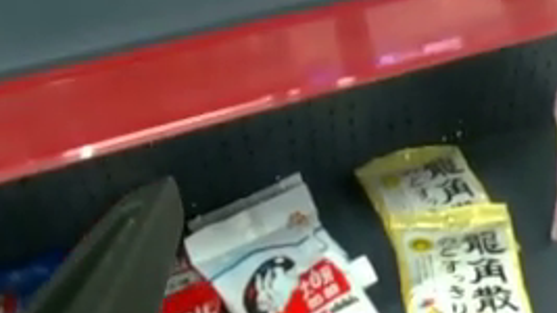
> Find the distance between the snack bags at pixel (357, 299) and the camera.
0.653 meters
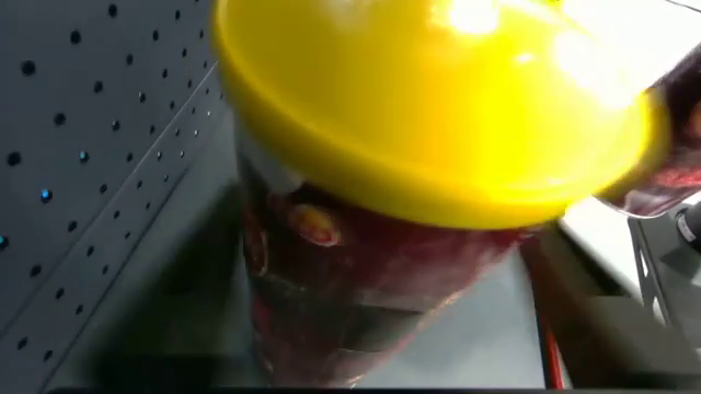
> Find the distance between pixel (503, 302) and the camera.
0.252 meters
